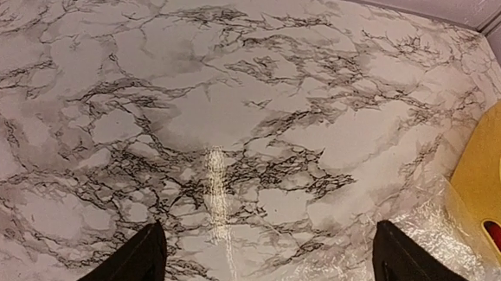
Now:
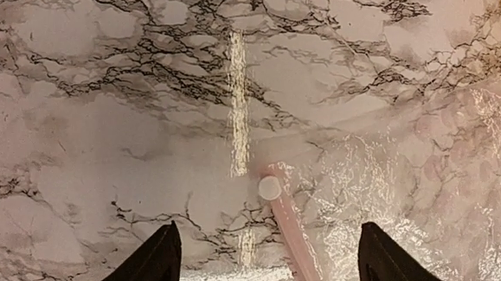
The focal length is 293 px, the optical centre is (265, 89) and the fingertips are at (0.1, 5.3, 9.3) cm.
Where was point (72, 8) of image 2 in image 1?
[61, 200]
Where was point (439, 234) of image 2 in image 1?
out of view
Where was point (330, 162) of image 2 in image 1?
out of view
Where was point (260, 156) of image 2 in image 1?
out of view
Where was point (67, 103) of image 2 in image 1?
[66, 272]
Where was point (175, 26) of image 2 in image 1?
[139, 223]
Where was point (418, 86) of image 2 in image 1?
[338, 248]
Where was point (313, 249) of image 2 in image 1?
out of view
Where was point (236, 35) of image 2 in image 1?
[184, 230]
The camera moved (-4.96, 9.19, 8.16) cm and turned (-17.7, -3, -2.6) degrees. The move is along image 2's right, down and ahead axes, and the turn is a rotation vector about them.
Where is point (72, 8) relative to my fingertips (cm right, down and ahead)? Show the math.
Match in image 1: (61, 200)
Lens distortion: too large to triangulate
Estimated depth ≈ 19.2 cm
Right of the camera ≈ -15.4 cm
Down from the camera ≈ -6.4 cm
Offset = (right, down, depth) − fingertips = (-15.4, -6.4, 19.2) − (0.1, 5.3, 9.3) = (-15.5, -11.7, 9.9) cm
Is that point where the fingertips would close? no
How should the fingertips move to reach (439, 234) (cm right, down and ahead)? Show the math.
Match in image 1: out of view, so can't triangulate
Estimated depth ≈ 22.5 cm
Right of the camera ≈ 16.8 cm
Down from the camera ≈ 14.1 cm
Offset = (right, down, depth) − fingertips = (16.8, 14.1, 22.5) − (0.1, 5.3, 9.3) = (16.7, 8.8, 13.2) cm
Is that point where the fingertips would close? no
